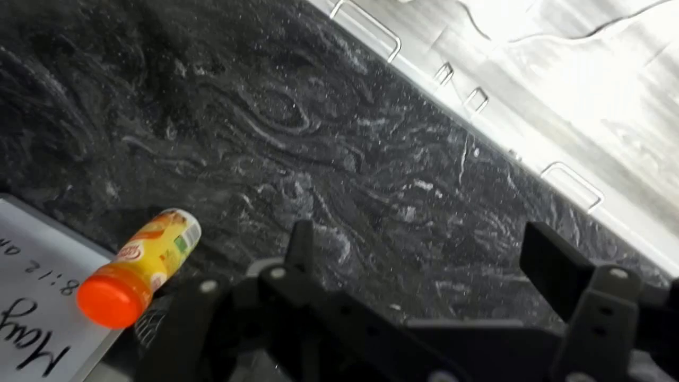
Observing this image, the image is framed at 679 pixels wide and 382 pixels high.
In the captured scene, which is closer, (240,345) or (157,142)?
(240,345)

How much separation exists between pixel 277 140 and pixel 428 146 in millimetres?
180

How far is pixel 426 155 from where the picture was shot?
0.46m

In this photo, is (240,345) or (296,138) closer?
(240,345)

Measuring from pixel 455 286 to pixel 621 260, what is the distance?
0.20 m

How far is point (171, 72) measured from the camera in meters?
0.45

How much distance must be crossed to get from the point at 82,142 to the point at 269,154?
253 mm

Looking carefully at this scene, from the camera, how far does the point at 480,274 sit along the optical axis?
0.52m

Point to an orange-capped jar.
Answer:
(143,265)

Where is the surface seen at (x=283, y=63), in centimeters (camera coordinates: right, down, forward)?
(-6.6, -14.4, 43.3)

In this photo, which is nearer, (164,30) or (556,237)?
(556,237)

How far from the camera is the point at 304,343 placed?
0.320 ft

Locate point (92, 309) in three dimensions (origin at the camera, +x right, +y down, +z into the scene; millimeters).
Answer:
(-270, 126, 421)

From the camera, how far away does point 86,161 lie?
1.718 feet

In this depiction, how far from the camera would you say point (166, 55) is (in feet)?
1.46

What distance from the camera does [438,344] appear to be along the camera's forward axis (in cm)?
9.0

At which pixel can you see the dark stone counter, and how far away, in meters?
(264,132), 0.470 meters

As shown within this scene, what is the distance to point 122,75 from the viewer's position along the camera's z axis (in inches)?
18.16

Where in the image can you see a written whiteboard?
(32, 286)

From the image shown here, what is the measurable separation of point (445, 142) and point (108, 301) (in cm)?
40.7
